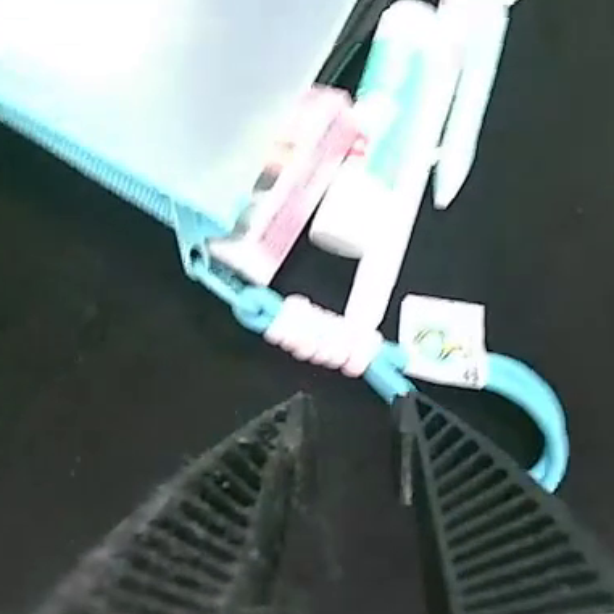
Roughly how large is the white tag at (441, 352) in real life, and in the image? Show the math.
Actual size ≈ 2.8 cm
Opposite edges: (438, 382), (448, 300)
Size in the image = √((448 - 438)² + (382 - 300)²) = 83 px
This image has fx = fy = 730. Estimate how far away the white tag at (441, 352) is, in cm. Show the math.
Depth = focal length · actual size / size in the image = 730 · 2.8 / 83 = 24.6 cm
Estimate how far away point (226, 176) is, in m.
0.209
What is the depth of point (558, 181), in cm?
27.5
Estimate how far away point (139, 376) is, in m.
0.203
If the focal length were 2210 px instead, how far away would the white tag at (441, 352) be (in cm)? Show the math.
Depth = focal length · actual size / size in the image = 2210 · 2.8 / 83 = 74.6 cm
